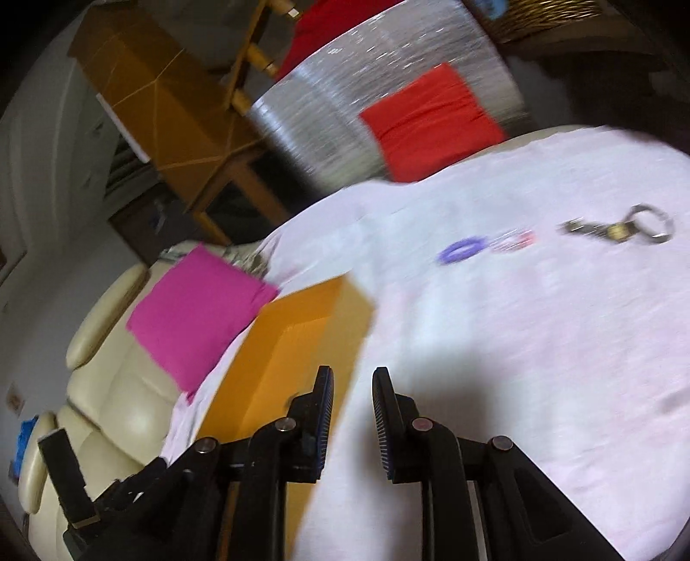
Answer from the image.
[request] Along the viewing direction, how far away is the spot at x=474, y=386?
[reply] 7.3 inches
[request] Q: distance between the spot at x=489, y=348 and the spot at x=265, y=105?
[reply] 46.8 inches
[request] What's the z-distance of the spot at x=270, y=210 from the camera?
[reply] 40.3 inches
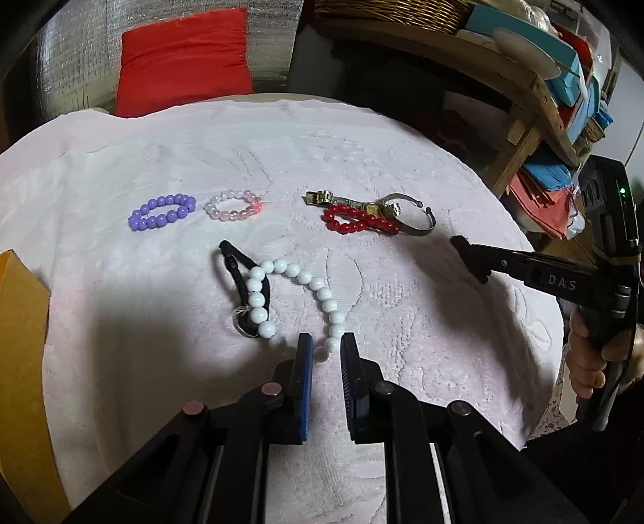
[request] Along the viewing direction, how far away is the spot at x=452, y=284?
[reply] 8.1 inches
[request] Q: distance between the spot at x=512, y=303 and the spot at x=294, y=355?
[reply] 9.1 inches
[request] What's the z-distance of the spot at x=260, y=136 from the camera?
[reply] 12.0 inches
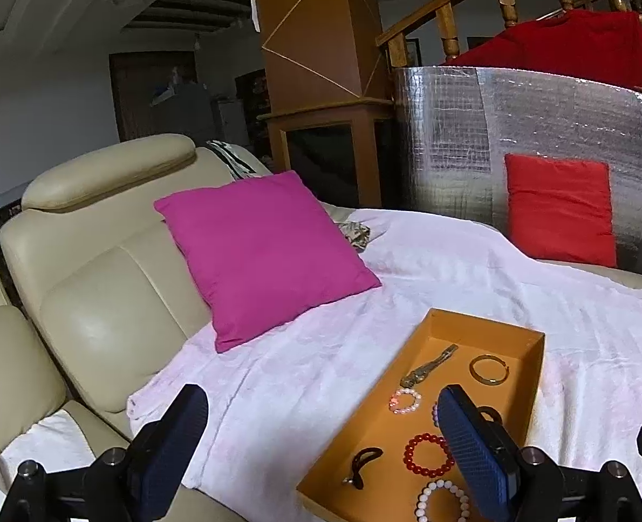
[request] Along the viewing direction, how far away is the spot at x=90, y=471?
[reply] 2.3 inches
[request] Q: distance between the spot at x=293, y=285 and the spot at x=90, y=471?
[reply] 23.9 inches
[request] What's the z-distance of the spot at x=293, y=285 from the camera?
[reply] 26.1 inches
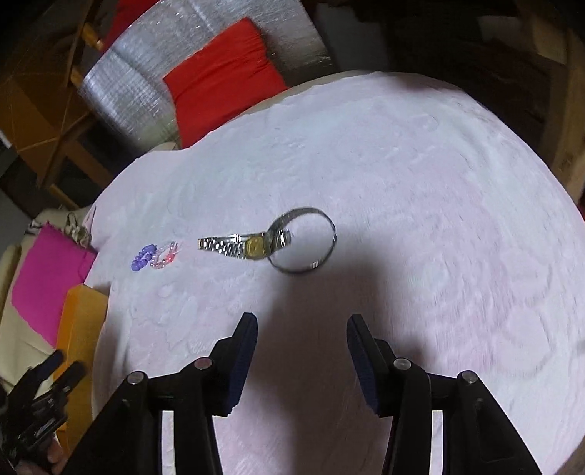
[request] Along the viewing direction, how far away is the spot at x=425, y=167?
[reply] 7.1 inches
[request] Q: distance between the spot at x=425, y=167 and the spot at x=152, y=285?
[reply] 12.9 inches
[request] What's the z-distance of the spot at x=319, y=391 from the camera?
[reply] 4.8 inches
